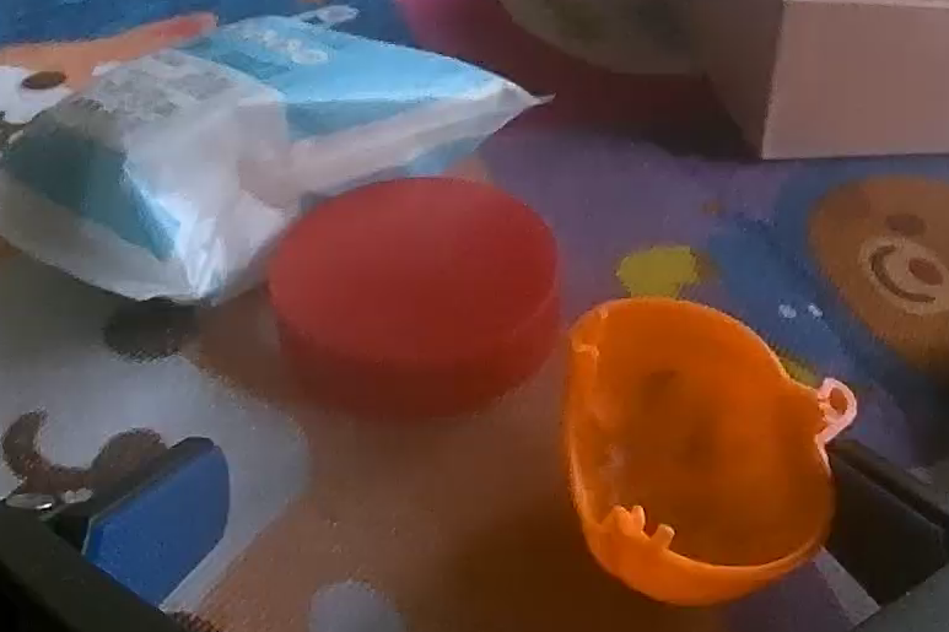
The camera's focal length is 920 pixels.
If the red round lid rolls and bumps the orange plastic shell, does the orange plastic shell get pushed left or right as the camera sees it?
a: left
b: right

b

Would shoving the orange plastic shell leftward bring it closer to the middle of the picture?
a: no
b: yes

b

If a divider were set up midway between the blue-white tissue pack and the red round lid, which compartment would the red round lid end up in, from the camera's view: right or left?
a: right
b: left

a

